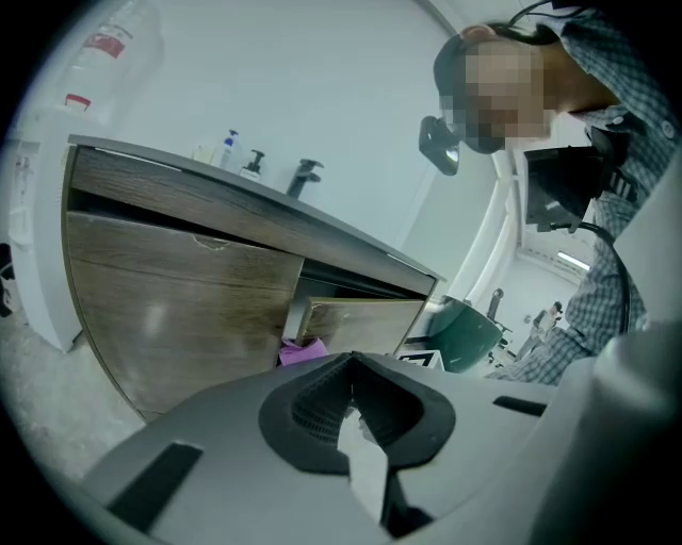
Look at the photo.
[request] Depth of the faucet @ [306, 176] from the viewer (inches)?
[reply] 18.8 in
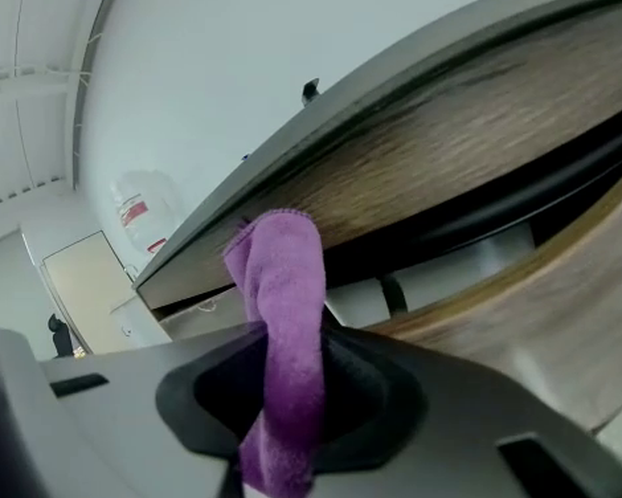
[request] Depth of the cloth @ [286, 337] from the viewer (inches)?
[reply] 3.5 in
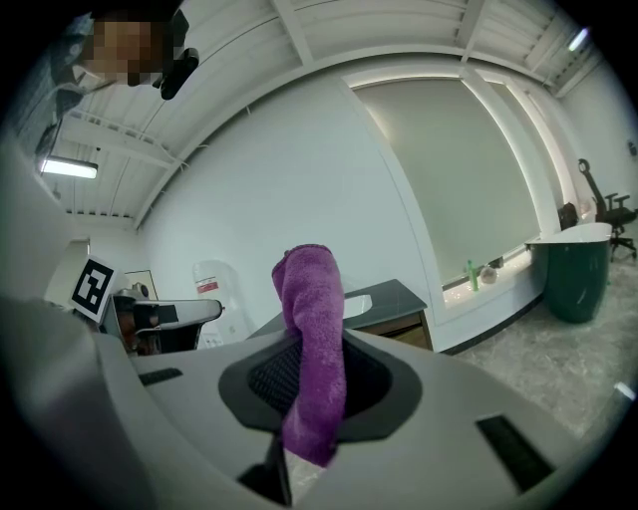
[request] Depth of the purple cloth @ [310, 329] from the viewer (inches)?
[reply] 3.4 in
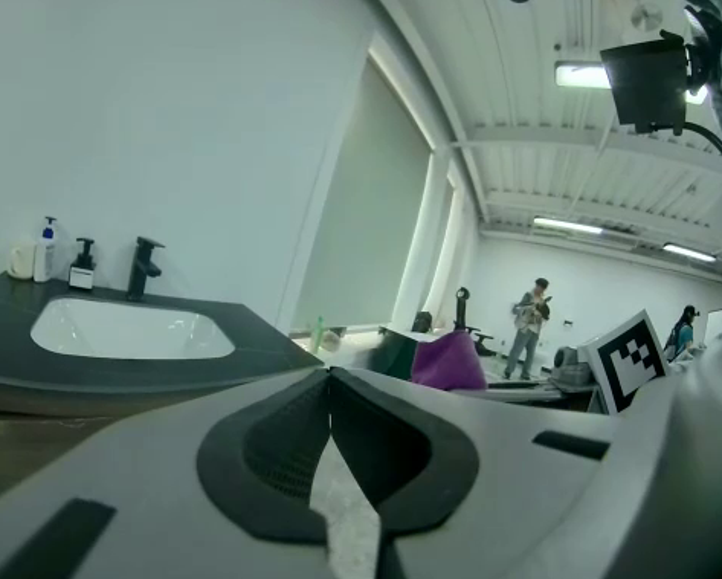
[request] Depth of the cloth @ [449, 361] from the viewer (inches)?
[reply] 8.9 in
